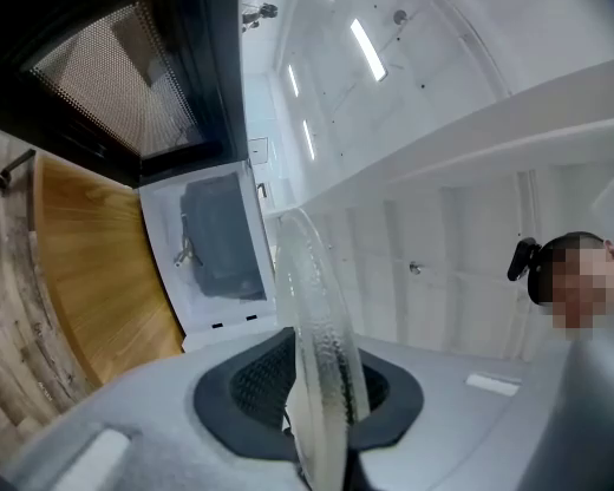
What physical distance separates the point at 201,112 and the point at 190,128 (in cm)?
3.5

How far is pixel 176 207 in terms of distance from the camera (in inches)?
11.20

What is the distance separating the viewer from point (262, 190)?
486.0 centimetres

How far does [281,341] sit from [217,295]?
30.6 cm

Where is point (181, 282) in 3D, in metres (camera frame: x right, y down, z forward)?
(-0.252, 0.076, 0.308)

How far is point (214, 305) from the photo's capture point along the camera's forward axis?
334mm

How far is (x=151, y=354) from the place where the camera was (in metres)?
0.21

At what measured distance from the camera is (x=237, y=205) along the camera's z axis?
1.052ft

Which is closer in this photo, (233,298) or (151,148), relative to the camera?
(151,148)

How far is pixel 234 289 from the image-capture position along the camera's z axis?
345mm

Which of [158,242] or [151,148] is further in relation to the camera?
[158,242]

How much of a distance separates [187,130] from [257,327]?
35.9 centimetres

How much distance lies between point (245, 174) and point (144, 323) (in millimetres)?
320

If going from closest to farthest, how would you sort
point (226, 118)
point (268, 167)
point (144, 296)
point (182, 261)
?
1. point (226, 118)
2. point (144, 296)
3. point (182, 261)
4. point (268, 167)

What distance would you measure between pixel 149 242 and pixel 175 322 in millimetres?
178

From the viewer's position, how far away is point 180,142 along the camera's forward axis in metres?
0.19

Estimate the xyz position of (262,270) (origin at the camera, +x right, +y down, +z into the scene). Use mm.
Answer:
(-89, 52, 350)

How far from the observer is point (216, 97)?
0.13 m

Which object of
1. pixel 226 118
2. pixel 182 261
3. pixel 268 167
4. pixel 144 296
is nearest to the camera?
pixel 226 118

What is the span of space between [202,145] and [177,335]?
0.37 m

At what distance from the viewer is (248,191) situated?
1.039 ft

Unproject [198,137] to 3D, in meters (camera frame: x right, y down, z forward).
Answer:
(-0.148, -0.149, 0.198)
